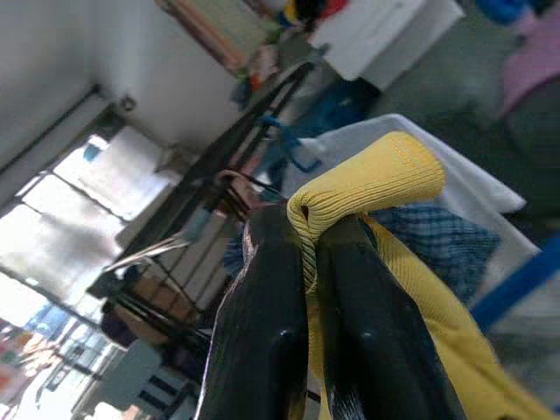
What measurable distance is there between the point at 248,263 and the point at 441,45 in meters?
1.072

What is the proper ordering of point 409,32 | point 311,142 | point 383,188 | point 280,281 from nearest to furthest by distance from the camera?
point 280,281
point 383,188
point 311,142
point 409,32

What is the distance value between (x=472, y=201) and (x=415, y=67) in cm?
59.0

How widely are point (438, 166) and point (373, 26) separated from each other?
1.019 metres

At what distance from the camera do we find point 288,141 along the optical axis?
640mm

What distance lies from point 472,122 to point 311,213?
0.894 meters

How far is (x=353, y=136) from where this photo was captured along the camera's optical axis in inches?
22.41

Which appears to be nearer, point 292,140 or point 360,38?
point 292,140

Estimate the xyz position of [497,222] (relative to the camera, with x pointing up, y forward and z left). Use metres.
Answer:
(-0.020, 0.549, -0.336)

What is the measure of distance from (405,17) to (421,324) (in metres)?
1.041

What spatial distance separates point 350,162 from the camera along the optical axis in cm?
9.0

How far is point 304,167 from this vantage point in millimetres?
650

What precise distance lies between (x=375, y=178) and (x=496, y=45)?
1012mm

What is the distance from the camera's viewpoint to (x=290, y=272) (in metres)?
0.066

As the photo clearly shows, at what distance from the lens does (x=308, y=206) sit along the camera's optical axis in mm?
81

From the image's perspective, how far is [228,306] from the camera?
0.211 ft

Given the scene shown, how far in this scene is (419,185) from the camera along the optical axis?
0.088 meters

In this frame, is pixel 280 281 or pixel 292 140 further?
pixel 292 140

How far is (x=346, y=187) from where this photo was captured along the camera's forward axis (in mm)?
83

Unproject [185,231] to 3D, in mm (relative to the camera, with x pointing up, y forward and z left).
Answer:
(-31, 510, 141)

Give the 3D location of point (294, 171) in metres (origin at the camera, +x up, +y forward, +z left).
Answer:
(0.072, 0.672, -0.022)

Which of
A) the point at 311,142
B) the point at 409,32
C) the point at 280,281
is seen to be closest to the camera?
the point at 280,281
